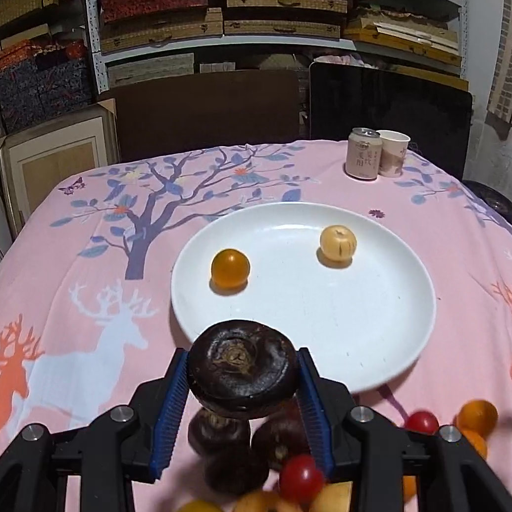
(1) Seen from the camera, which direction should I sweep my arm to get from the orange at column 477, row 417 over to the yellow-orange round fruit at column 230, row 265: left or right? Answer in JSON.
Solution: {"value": "left"}
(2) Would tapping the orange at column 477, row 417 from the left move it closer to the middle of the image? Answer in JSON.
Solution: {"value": "no"}
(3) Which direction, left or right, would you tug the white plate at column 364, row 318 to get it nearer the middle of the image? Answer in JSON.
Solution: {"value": "left"}
